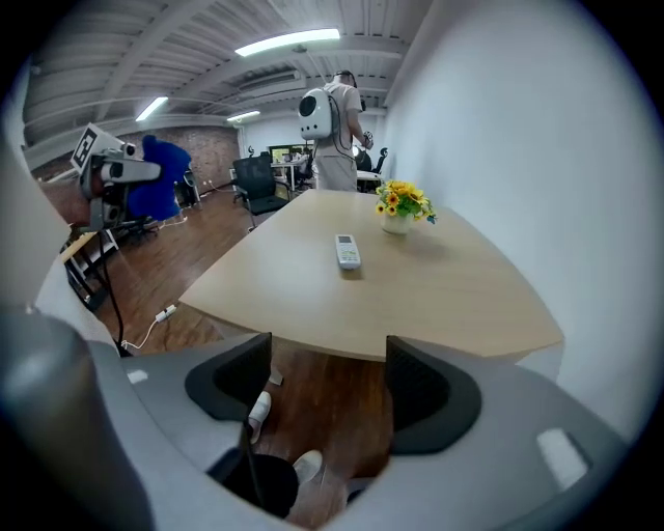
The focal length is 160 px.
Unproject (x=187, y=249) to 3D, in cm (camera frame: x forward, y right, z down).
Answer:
(152.7, -178.7, -14.9)

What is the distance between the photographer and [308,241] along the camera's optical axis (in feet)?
1.427

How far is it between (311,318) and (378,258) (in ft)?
0.741

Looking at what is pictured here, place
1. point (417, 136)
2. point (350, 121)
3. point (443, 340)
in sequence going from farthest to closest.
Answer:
point (417, 136) → point (350, 121) → point (443, 340)

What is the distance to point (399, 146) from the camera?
201.4 centimetres

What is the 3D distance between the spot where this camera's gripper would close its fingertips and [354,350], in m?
0.120

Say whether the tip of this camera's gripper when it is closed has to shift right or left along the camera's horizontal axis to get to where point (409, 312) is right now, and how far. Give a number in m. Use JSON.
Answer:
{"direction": "right", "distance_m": 0.142}

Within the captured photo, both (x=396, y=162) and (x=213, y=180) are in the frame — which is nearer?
(x=396, y=162)

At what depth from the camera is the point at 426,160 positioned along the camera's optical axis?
119.6 cm

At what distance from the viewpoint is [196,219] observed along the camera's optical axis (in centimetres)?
229.0

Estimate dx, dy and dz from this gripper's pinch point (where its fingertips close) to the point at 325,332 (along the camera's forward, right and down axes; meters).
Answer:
(0.112, -0.002, 0.052)

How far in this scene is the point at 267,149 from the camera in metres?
4.331

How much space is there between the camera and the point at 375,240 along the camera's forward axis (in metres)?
0.458

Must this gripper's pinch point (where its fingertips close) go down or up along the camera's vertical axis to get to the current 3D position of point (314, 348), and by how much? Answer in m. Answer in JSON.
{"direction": "down", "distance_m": 0.071}

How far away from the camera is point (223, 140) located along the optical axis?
375.5 cm

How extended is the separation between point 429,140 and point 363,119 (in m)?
3.831

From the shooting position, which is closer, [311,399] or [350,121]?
[311,399]

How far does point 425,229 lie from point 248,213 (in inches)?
106.06

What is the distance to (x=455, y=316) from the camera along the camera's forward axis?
0.236m

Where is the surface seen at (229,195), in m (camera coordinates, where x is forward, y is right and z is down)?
(3.503, -2.670, -1.733)

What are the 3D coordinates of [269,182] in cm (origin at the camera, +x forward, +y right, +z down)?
(167.9, -74.5, -95.0)

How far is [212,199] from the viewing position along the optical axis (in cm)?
328.6

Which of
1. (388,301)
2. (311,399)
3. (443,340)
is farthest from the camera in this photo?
(311,399)

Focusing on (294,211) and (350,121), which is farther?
(350,121)

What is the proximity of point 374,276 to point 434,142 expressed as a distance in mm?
1503

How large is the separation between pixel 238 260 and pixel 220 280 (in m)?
0.072

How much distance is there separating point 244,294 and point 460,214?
115.9 cm
